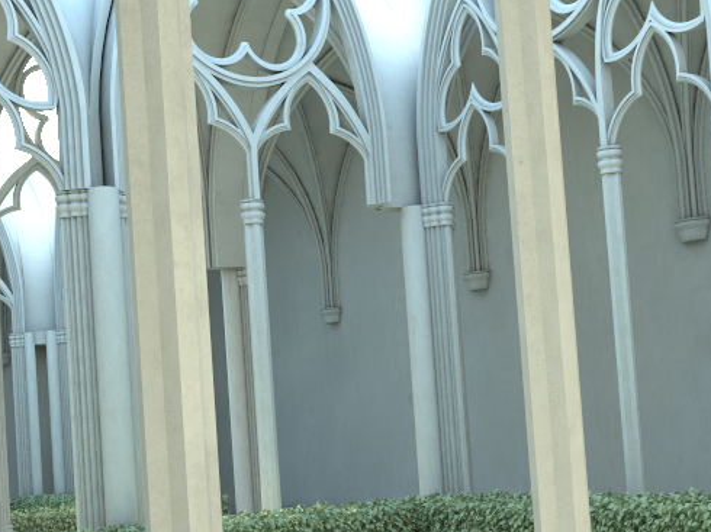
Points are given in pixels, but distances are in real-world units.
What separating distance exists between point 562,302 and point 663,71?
43.3ft

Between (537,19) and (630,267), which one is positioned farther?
(630,267)

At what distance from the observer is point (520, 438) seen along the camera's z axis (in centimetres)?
1947

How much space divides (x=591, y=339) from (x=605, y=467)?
1.81 m

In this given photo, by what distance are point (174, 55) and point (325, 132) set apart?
2004cm

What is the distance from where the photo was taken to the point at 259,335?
13.0m

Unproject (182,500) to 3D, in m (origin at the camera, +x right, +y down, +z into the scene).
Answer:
(-0.45, 0.60, 3.27)

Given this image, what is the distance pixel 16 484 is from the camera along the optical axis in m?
28.7

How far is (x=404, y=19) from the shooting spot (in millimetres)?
15209

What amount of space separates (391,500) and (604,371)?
6442mm

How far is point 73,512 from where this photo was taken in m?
16.8

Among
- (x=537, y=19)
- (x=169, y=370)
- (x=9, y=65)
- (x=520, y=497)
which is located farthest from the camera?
(x=9, y=65)

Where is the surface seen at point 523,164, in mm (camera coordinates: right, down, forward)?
(528, -318, 4087)

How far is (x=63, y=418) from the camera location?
965 inches

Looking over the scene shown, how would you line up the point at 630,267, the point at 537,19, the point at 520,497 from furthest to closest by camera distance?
the point at 630,267 → the point at 520,497 → the point at 537,19

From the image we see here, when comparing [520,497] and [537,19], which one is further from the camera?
[520,497]

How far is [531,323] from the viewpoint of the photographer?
13.2 ft

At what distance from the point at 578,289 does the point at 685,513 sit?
905 centimetres

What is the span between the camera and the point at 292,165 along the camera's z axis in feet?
79.4

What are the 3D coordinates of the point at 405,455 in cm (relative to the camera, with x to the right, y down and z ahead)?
(87, 330, 2216)

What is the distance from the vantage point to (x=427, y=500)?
1284 centimetres

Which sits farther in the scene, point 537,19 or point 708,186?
point 708,186

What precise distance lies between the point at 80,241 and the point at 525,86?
338 inches
